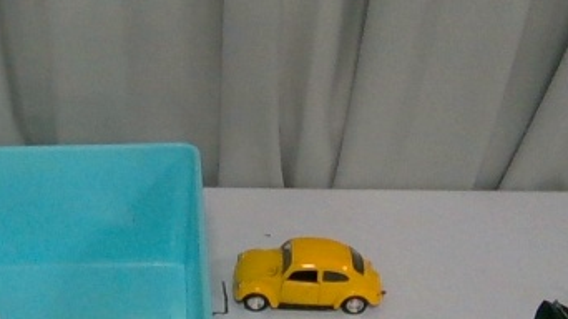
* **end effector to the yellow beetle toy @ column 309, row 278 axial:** 28 cm
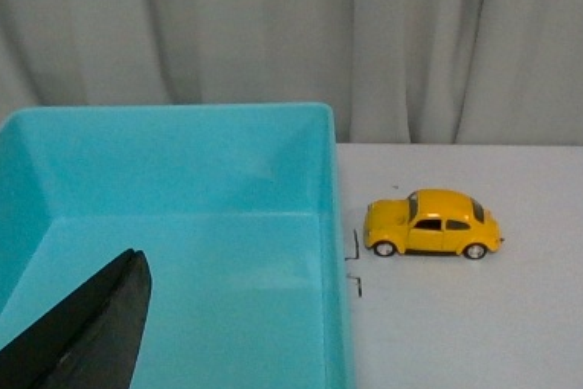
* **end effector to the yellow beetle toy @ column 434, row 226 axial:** 28 cm
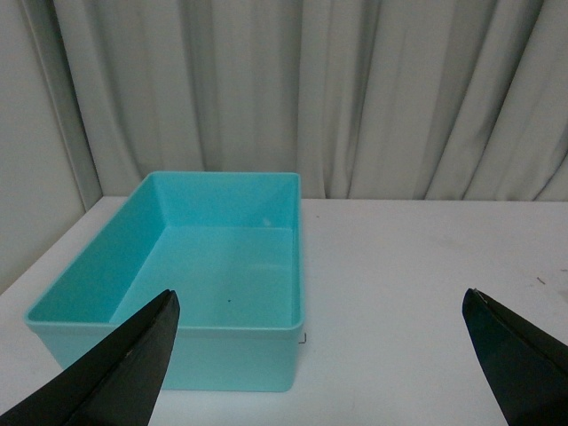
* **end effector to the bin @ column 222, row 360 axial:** 13 cm
